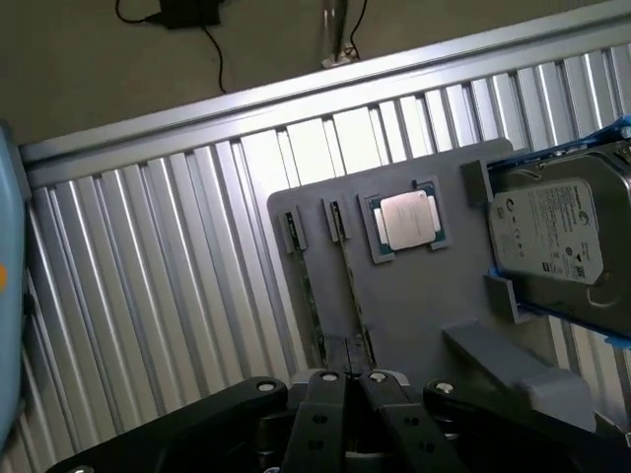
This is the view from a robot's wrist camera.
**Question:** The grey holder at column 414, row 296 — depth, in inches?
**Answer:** 12.8 inches.

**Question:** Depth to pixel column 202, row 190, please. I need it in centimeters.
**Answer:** 32.9 centimeters.

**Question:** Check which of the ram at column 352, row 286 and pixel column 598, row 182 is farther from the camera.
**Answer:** The ram at column 352, row 286.

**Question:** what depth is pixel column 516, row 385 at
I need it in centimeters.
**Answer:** 20.2 centimeters.

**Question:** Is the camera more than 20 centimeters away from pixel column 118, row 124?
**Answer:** Yes.

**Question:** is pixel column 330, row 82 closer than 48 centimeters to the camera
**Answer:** Yes.

